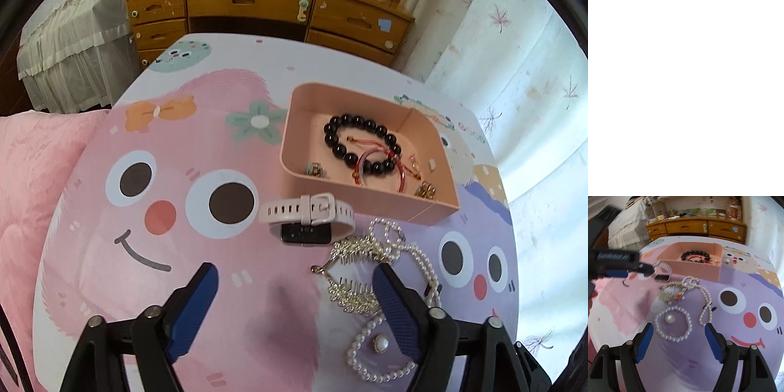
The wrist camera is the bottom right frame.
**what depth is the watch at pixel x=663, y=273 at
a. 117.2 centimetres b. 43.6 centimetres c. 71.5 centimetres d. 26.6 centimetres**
d

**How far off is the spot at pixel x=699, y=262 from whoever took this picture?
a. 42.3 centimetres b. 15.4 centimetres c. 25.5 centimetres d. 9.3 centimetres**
c

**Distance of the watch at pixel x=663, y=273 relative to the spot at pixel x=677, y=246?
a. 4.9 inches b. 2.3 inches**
a

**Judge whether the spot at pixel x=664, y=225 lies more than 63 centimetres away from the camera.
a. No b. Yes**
b

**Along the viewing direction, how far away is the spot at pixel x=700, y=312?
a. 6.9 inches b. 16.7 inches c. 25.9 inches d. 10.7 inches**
a

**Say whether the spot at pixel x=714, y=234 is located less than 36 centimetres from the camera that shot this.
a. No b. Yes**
a

